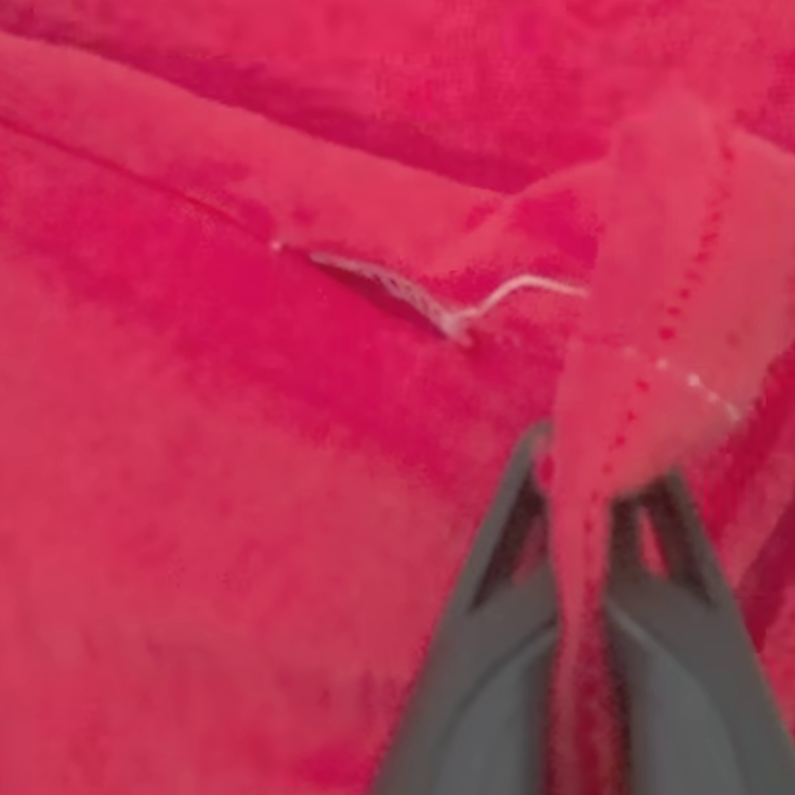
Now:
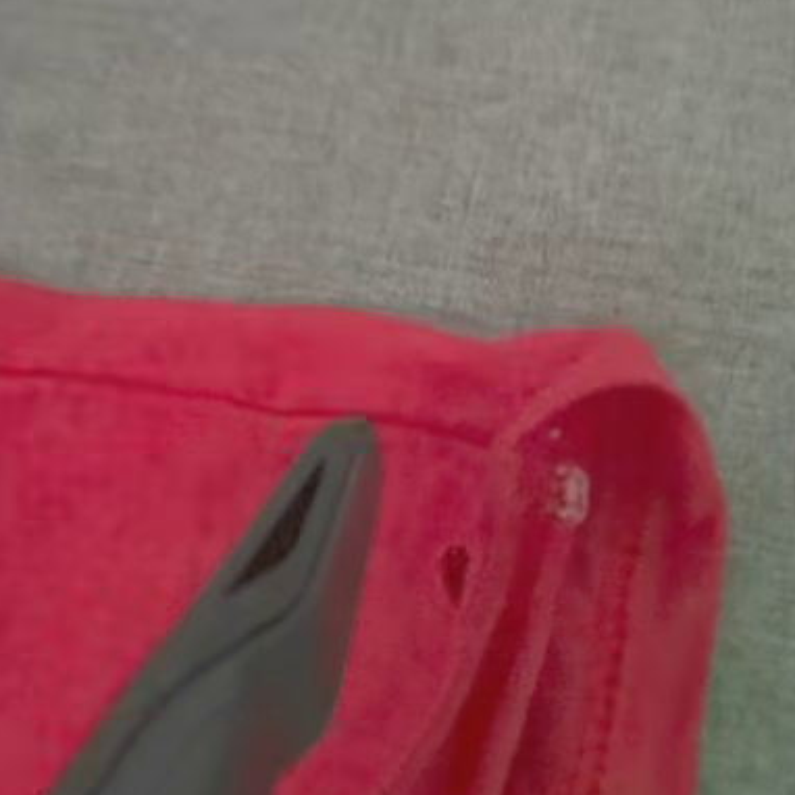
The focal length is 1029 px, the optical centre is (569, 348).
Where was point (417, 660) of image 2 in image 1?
out of view
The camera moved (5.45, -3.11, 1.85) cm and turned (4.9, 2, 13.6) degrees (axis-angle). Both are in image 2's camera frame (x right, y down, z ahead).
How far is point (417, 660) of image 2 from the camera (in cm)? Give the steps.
Match in image 1: out of view, so can't triangulate
Depth by eye ≈ 12.7 cm
